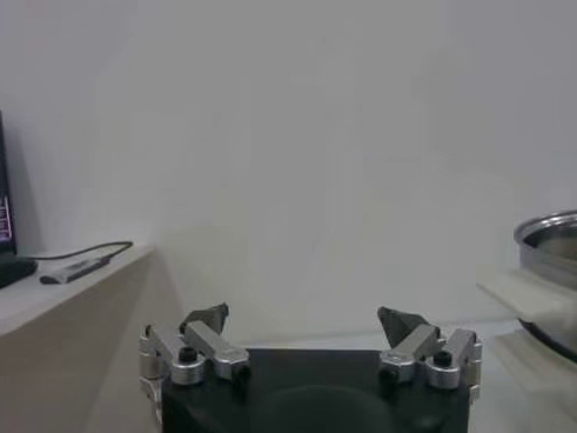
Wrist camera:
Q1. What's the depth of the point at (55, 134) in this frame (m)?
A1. 0.671

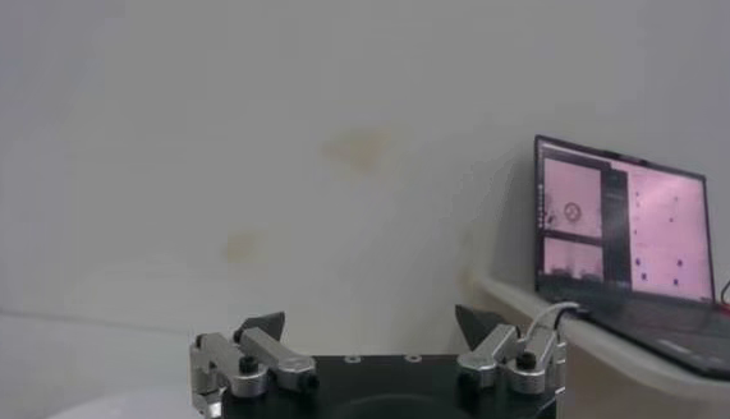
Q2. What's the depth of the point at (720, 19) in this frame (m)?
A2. 0.832

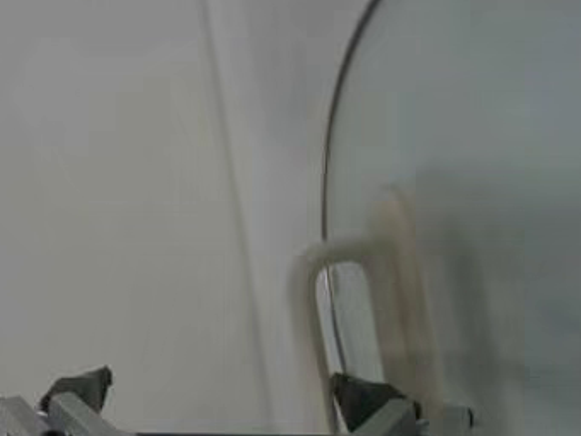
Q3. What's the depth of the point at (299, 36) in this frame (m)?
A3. 0.363

